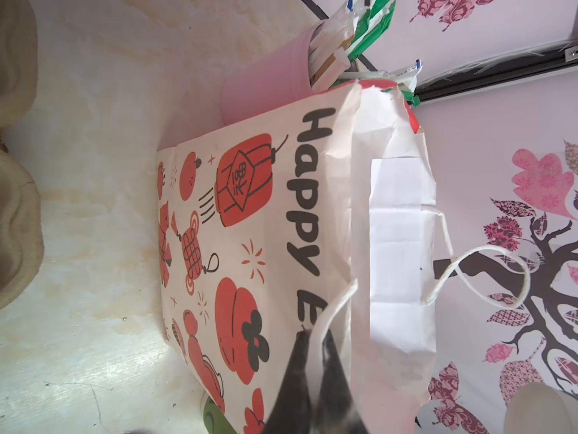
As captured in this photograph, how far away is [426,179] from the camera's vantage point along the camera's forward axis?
0.18m

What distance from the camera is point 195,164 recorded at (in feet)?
0.58

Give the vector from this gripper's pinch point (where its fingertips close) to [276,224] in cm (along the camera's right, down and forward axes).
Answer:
(-1.4, -4.4, 1.1)

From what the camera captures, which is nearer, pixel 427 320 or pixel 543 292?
pixel 427 320

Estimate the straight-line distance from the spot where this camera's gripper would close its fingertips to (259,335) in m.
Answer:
0.04

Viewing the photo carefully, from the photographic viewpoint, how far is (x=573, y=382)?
1.627 feet

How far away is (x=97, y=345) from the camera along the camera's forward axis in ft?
0.86

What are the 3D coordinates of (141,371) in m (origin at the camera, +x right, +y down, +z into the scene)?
(-0.161, 0.158, 0.291)

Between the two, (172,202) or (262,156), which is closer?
(262,156)

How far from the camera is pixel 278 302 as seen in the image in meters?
0.11

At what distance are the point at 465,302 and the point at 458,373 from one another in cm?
18.8

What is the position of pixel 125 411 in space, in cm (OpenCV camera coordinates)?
(-17.2, 19.2, 28.4)

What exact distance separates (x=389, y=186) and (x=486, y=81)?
2.314 ft

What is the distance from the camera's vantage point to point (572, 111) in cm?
49.6

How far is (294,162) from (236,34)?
0.34 meters

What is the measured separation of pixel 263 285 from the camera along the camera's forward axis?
11.8 cm

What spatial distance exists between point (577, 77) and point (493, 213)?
0.34m

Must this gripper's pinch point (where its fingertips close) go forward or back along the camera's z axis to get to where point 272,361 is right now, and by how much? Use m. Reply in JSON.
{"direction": "forward", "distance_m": 0.024}

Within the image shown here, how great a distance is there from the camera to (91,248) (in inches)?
10.00

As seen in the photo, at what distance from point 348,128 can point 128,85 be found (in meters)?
0.27

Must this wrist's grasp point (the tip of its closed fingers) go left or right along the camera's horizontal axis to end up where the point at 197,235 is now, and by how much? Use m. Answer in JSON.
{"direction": "left", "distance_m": 0.071}

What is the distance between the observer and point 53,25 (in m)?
0.22

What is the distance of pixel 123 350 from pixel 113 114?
0.23 metres

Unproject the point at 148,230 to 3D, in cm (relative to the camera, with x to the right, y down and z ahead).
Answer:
(-15.3, 1.3, 28.4)

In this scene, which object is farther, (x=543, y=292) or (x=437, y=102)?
(x=437, y=102)

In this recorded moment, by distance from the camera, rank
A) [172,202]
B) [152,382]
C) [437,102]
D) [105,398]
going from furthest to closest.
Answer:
[437,102] → [152,382] → [105,398] → [172,202]

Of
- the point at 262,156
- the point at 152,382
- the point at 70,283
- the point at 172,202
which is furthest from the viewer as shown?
the point at 152,382
